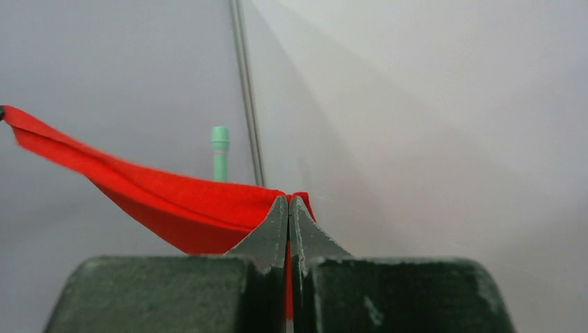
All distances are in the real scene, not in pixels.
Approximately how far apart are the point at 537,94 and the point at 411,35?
25.2cm

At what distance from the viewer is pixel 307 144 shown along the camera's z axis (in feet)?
3.015

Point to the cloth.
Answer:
(180, 201)

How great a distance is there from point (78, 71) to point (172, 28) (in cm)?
26.5

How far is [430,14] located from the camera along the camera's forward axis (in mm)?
575

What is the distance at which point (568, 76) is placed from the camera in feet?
1.535

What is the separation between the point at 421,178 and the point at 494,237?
184 millimetres

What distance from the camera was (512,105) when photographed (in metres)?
0.528

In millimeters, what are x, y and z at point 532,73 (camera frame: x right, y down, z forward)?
(401, -157, 497)

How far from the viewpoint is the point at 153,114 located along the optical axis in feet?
2.713

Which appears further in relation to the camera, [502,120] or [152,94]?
[152,94]

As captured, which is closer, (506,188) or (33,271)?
(506,188)

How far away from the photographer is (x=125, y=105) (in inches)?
30.42

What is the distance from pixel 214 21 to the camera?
0.903m

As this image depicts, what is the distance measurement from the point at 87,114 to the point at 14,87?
0.134 metres

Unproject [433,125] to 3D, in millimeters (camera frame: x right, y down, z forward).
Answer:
(300, -90, 638)

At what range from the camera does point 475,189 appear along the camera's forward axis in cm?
61.5

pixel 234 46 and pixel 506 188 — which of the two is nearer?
pixel 506 188
